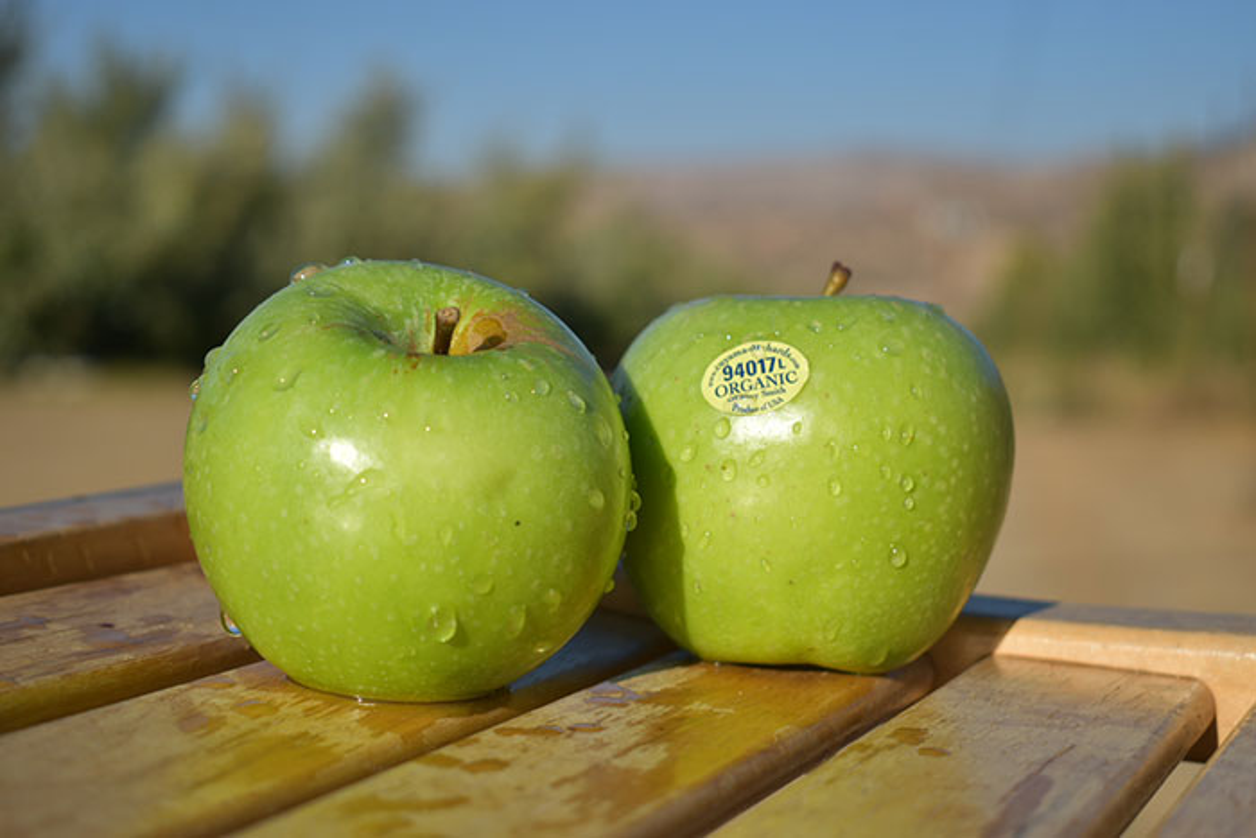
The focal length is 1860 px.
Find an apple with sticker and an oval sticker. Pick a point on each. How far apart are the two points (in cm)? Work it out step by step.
Apple with sticker: pixel (813, 476), depth: about 35.5 cm
Oval sticker: pixel (754, 377), depth: about 36.2 cm
Gap in the image plane: about 2.2 cm
Depth gap = 36.2 - 35.5 = 0.7 cm
Straight-line distance = sqrt(gap in the image plane^2 + depth gap^2) = sqrt(2.2^2 + 0.7^2) = 2.3 cm
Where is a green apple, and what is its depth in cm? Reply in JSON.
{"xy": [406, 480], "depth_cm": 31.8}
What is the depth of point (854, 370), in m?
0.36
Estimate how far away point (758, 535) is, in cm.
35.8
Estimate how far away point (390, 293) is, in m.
0.36
